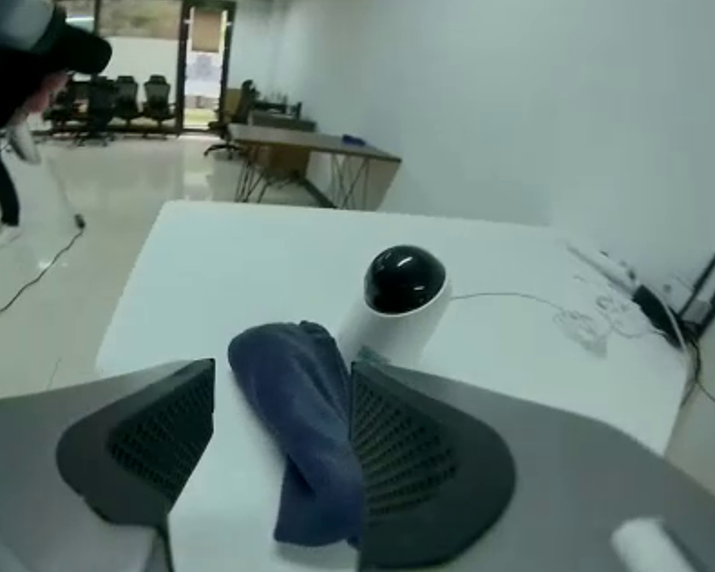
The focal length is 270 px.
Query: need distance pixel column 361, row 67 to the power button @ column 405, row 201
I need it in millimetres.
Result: There isn't a power button in this view.
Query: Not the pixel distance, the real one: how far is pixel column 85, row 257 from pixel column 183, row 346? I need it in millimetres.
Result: 1577 millimeters
